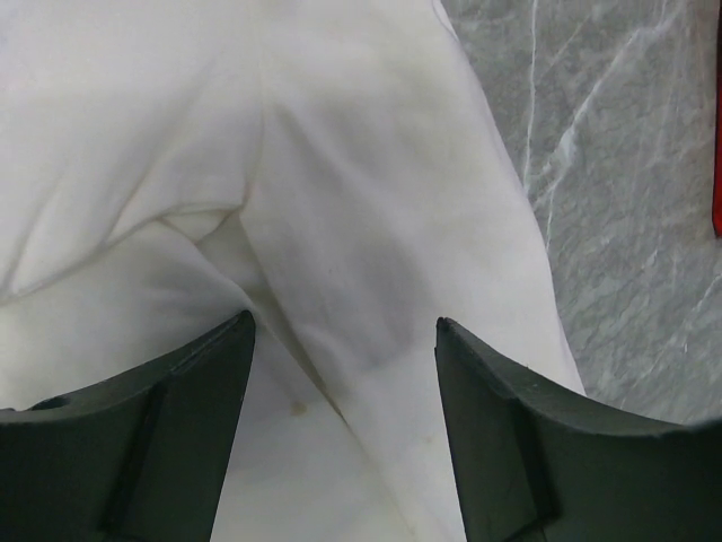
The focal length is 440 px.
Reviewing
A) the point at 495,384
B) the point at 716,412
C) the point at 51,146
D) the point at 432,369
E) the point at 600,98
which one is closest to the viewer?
the point at 495,384

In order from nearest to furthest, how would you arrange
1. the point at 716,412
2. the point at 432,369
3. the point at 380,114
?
the point at 380,114
the point at 432,369
the point at 716,412

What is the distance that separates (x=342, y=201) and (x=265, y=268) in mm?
37

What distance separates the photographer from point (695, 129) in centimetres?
26.6

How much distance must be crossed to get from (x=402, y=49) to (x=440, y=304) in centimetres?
10.0

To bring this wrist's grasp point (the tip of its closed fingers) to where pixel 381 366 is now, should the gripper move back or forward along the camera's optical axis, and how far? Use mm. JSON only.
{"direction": "forward", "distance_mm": 32}

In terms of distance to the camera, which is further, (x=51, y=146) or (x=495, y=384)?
(x=51, y=146)

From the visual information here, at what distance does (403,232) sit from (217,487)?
0.109 m

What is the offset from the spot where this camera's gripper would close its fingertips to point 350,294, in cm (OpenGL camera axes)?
(0.2, 1.0, -2.2)

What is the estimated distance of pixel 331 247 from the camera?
0.164 metres

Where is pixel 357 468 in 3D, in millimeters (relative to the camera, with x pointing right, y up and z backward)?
(-1, -82, -187)

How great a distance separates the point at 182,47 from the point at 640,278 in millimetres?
266

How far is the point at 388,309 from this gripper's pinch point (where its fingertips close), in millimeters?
34

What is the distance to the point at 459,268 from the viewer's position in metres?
0.188

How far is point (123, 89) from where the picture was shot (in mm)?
125

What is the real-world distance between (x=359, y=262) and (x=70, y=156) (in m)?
0.098

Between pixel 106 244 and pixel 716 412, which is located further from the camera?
pixel 716 412

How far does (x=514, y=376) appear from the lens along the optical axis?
3.65 inches

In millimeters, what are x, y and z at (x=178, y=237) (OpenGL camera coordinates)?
(-59, 12, -143)

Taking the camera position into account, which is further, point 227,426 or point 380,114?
point 380,114

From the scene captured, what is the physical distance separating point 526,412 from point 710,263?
311 mm

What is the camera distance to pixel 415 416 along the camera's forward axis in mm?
191

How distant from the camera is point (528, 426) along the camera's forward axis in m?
0.067

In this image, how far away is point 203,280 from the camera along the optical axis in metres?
0.147

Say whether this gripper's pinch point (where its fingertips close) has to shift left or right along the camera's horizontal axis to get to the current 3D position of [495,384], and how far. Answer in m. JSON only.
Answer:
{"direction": "right", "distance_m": 0.033}

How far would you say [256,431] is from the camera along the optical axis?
0.164 m

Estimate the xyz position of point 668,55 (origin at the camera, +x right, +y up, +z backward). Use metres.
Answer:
(0.172, 0.122, -0.244)
